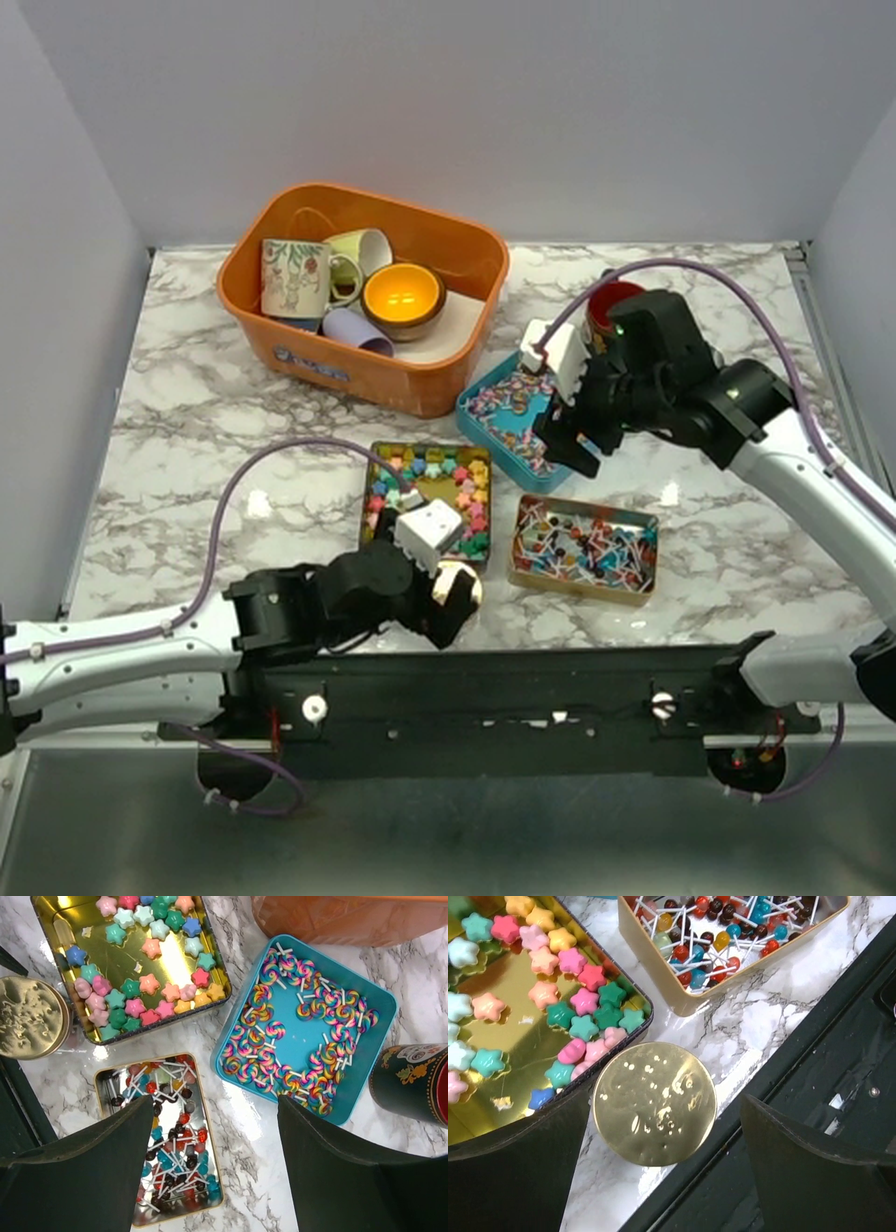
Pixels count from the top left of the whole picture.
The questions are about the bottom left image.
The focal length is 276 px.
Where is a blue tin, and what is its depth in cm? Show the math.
Location: (308, 1043)
Edges: (272, 1101), (337, 963)
Span in the image = sqrt((337 - 272)^2 + (1101 - 963)^2) = 153 px
Actual span ≈ 19.2 cm
Depth = focal length * actual span / span in the image = 276 * 19.2 / 153 = 34.6 cm
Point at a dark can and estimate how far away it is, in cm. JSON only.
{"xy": [413, 1081], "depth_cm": 32.2}
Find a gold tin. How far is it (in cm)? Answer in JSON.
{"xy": [116, 962], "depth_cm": 33.5}
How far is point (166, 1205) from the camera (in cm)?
35.2
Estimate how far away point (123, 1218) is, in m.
0.10
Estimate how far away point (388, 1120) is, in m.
0.41
